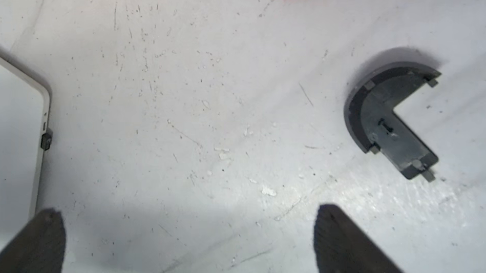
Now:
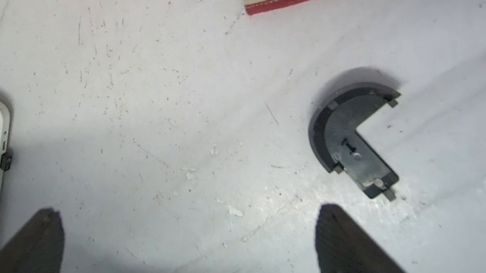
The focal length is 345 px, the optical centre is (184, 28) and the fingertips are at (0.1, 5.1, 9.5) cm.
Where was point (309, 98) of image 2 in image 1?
[345, 79]
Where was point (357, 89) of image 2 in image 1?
[395, 69]
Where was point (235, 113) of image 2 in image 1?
[269, 95]
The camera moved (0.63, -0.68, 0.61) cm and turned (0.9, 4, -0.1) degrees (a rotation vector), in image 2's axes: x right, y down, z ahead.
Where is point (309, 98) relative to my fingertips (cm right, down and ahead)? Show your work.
Match in image 1: (345, 79)
Lens distortion: small, but non-square pixels can throw off triangulation
Estimated depth ~ 19.9 cm
Right of the camera ~ 7.2 cm
Down from the camera ~ 3.8 cm
Offset = (right, down, depth) - fingertips = (7.2, 3.8, 19.9) - (0.1, 5.1, 9.5) = (7.1, -1.3, 10.4) cm
Between the fingers? no
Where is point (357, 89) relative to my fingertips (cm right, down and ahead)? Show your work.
Match in image 1: (395, 69)
Lens distortion: small, but non-square pixels can throw off triangulation
Estimated depth ~ 18.0 cm
Right of the camera ~ 9.0 cm
Down from the camera ~ 3.0 cm
Offset = (right, down, depth) - fingertips = (9.0, 3.0, 18.0) - (0.1, 5.1, 9.5) = (8.9, -2.1, 8.5) cm
Between the fingers? no
